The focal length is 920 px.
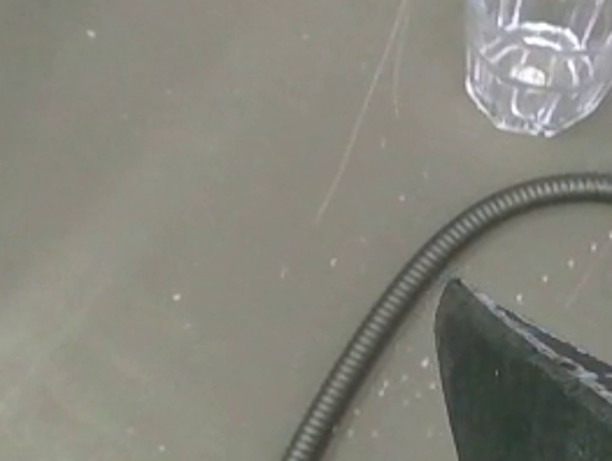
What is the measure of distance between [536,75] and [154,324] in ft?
0.699

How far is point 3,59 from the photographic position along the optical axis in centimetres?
50.9

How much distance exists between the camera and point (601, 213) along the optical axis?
17.97 inches

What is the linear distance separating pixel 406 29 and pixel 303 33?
0.055 m

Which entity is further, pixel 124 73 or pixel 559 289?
pixel 124 73

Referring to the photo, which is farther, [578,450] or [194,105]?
[194,105]

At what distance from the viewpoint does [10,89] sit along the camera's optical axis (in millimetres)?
502

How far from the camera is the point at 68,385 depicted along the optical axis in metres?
0.437

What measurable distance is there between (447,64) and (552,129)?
0.065 m

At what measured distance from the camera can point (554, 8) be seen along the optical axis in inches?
18.25

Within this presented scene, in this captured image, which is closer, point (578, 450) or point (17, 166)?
point (578, 450)

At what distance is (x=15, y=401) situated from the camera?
0.435 m

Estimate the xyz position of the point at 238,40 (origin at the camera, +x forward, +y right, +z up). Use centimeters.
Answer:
(50.5, -3.8, 10.6)

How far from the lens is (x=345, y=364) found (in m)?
0.423

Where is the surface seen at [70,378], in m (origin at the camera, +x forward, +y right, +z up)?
(0.438, -0.115, -0.072)

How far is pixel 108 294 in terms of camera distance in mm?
453

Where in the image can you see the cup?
(561, 47)

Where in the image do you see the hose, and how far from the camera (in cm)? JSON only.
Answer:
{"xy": [352, 373], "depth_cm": 42.2}

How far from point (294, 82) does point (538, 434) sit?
1.293ft
